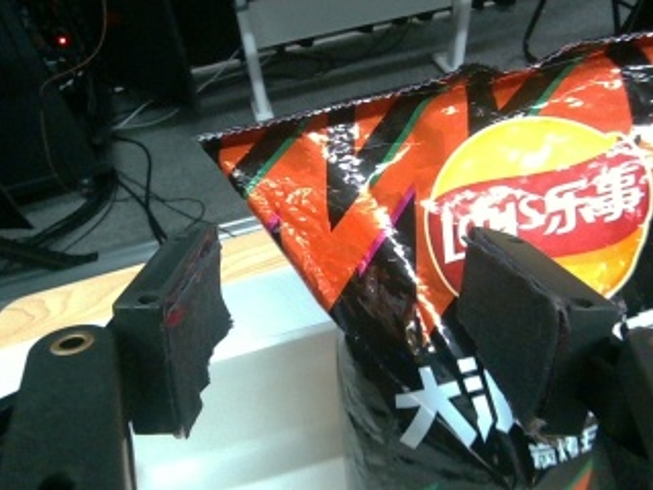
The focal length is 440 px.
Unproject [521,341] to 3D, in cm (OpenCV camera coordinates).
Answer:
(3.5, 1.8, 8.2)

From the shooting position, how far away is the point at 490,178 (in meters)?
0.135

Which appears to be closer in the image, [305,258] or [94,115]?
[305,258]

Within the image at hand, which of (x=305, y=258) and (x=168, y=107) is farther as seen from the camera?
(x=168, y=107)

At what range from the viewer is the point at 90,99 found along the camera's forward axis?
1493 millimetres

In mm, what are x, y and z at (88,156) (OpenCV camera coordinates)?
(-752, -280, 1352)

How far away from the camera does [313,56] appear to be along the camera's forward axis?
1.890 meters

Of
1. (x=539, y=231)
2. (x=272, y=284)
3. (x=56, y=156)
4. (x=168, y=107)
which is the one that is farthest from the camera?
(x=168, y=107)

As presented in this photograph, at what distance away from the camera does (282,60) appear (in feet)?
6.179

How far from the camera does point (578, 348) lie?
0.073 metres

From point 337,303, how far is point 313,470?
0.135 m

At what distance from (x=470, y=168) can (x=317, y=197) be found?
0.047 meters

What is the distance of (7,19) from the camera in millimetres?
1051

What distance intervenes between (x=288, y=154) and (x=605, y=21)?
2.233 meters

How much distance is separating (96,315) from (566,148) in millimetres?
316

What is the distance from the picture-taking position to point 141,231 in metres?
1.312

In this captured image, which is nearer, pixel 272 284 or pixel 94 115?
pixel 272 284

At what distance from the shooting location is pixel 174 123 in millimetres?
1671

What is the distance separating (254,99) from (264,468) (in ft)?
5.083

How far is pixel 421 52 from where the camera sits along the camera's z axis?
1.830 m

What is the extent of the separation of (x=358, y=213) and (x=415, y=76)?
1.730 meters

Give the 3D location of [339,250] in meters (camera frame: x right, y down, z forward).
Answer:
(0.004, 0.002, 0.134)

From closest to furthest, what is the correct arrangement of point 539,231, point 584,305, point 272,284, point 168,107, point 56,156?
1. point 584,305
2. point 539,231
3. point 272,284
4. point 56,156
5. point 168,107
